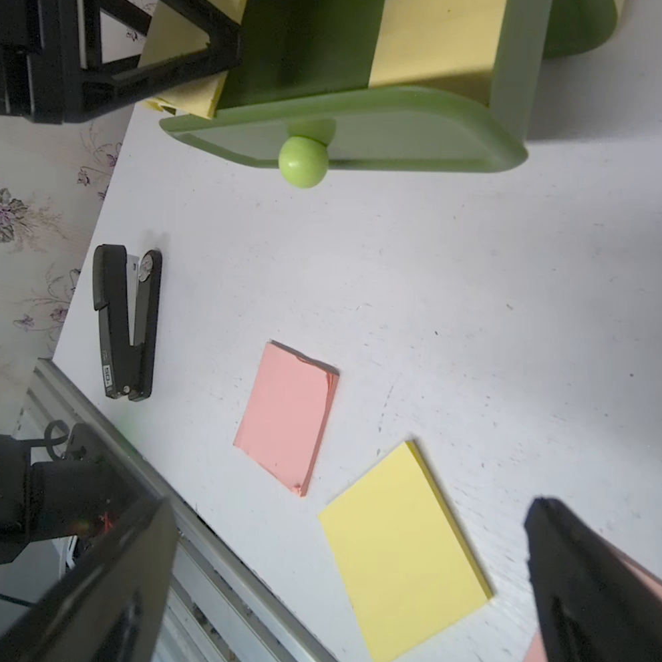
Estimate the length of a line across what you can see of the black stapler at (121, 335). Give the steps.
True size ≈ 13.4 cm
Edges: (117, 398), (127, 256)
Apparent size = √((127 - 117)² + (398 - 256)²) = 142 px
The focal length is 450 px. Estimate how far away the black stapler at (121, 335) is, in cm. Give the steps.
Depth = focal length · true size / apparent size = 450 · 13.4 / 142 = 42.5 cm
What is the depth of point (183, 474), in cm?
37.3
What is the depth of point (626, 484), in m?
0.188
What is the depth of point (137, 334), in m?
0.456
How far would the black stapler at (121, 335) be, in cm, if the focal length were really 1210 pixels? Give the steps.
Depth = focal length · true size / apparent size = 1210 · 13.4 / 142 = 114.2 cm
